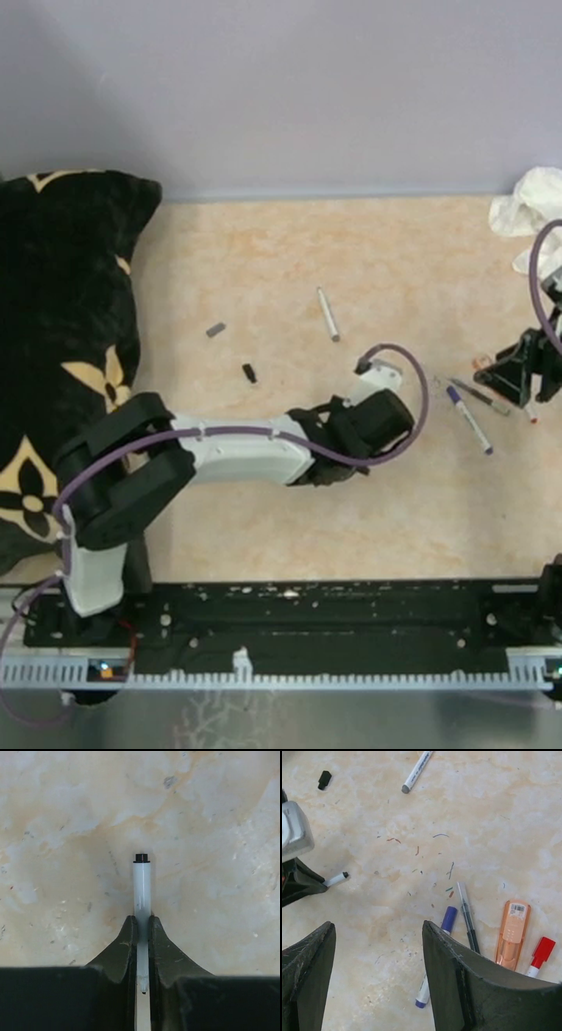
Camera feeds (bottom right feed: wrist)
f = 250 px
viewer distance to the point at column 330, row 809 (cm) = 41
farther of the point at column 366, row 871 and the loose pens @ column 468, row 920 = point at column 366, row 871
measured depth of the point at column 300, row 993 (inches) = 3
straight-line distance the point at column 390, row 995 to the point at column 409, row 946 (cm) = 6
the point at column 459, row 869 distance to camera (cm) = 34
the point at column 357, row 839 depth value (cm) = 38
